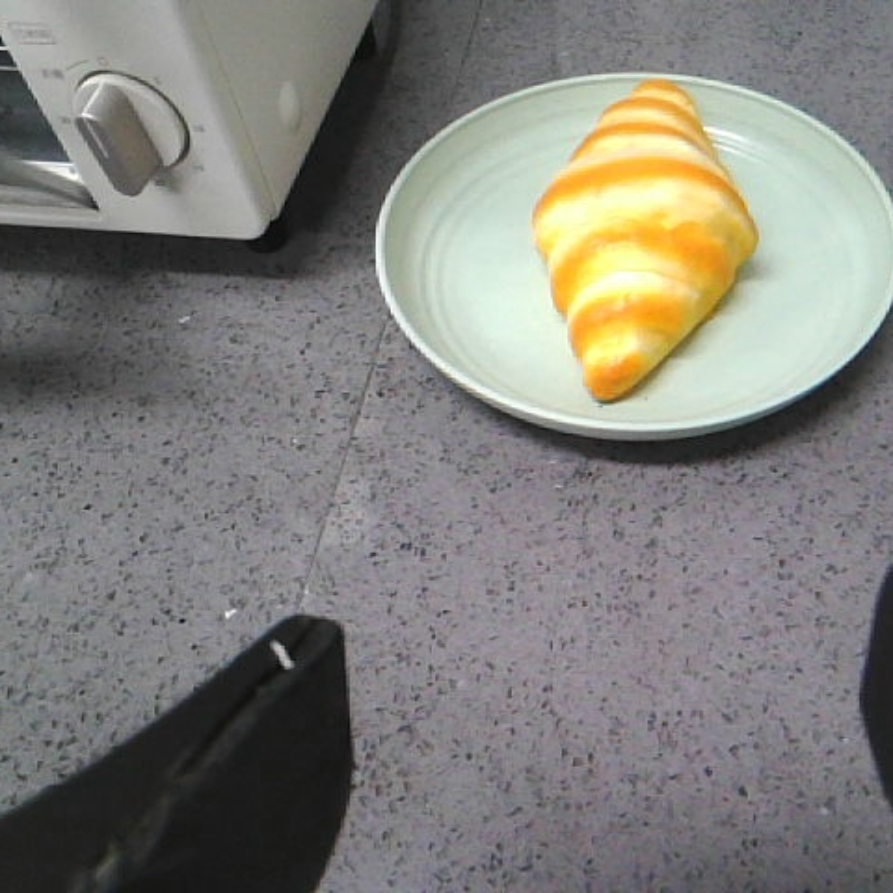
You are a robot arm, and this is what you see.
1. Measured only along the gripper's pointing direction, how far away from the fingertips is the bread, in centimetres?
22.8 centimeters
2. To get the tool pointing straight at the bread, which way do I go and by how much, in centimetres?
right: 1.7 centimeters; up: 2.4 centimeters
3. Figure out the distance from the fingertips to the plate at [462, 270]. [centimetres]
27.1 centimeters
